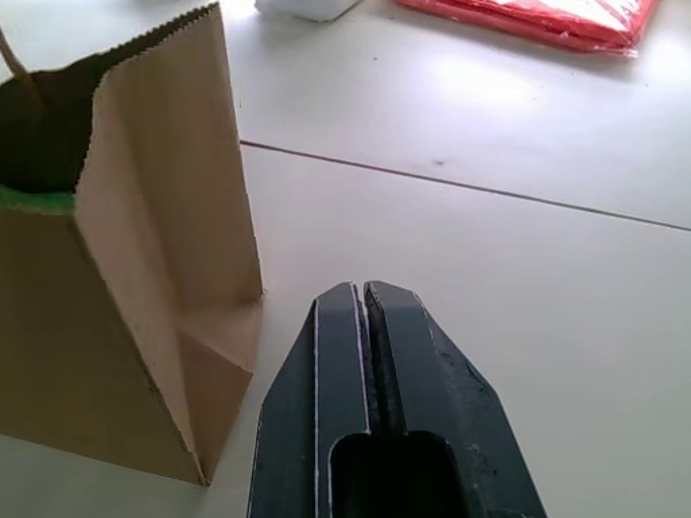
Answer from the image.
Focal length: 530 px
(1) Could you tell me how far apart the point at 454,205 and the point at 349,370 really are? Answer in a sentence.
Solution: A straight line from the point at 454,205 to the point at 349,370 would be 24.2cm long.
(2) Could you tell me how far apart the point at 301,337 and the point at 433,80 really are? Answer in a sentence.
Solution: A straight line from the point at 301,337 to the point at 433,80 would be 35.7cm long.
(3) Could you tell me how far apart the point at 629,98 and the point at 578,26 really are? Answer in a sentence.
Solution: A straight line from the point at 629,98 to the point at 578,26 would be 7.7cm long.
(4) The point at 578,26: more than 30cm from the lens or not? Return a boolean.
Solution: True
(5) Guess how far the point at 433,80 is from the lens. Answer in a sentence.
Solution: By my estimate, the point at 433,80 is 39.6cm from the camera.
